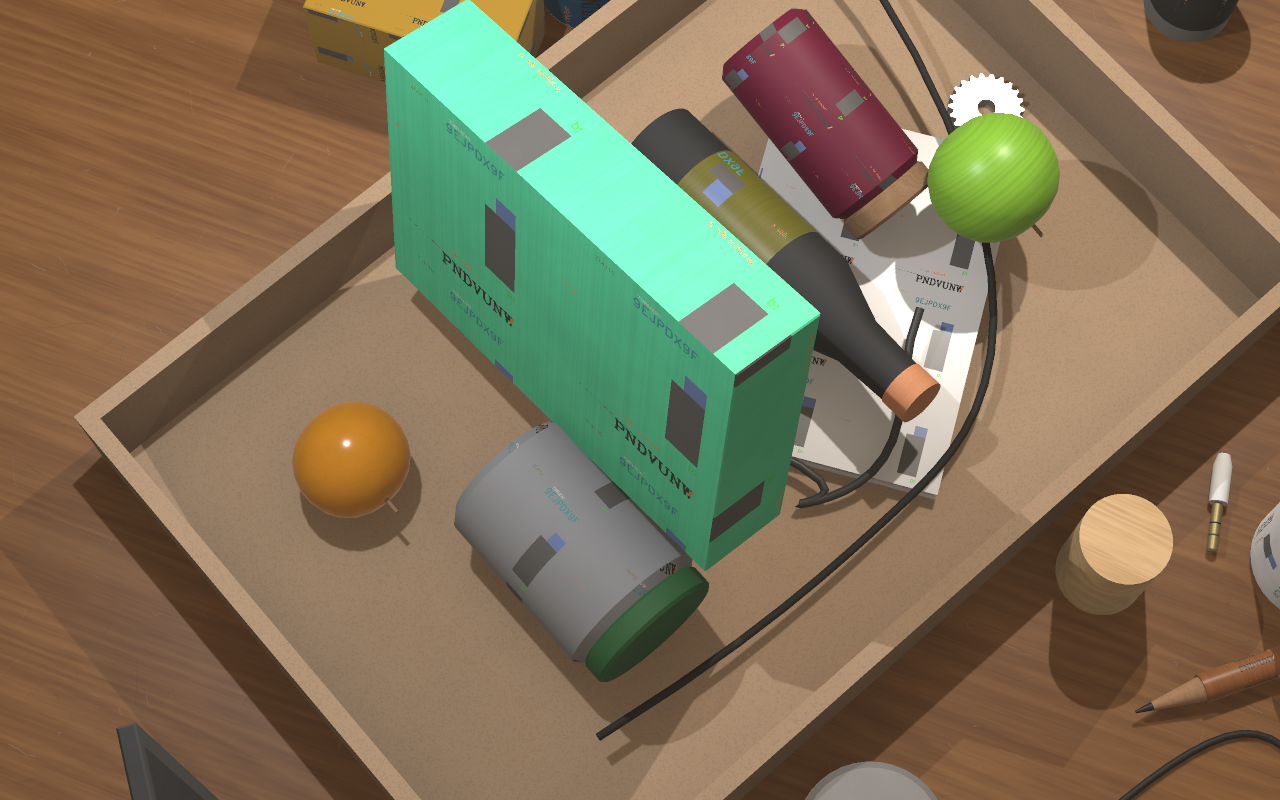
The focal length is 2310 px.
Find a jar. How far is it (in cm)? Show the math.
Position in the image: (578, 552)
Edges: (486, 464), (663, 641)
Apparent size = sqrt((663 - 486)^2 + (641 - 464)^2) = 250 px
Physical size: about 14.1 cm
Depth = focal length * physical size / apparent size = 2310 * 14.1 / 250 = 130.3 cm
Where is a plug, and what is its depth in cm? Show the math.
Position in the image: (1218, 497)
Edges: (1212, 551), (1224, 453)
Apparent size = sqrt((1224 - 1212)^2 + (551 - 453)^2) = 99 px
Physical size: about 6.0 cm
Depth = focal length * physical size / apparent size = 2310 * 6.0 / 99 = 140.0 cm
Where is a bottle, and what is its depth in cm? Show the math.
Position in the image: (789, 257)
Edges: (662, 115), (923, 410)
Apparent size = sqrt((923 - 662)^2 + (410 - 115)^2) = 394 px
Physical size: about 23.6 cm
Depth = focal length * physical size / apparent size = 2310 * 23.6 / 394 = 138.4 cm
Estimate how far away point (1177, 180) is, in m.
1.387
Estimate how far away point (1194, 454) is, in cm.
137.5
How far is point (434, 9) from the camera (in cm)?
138.3
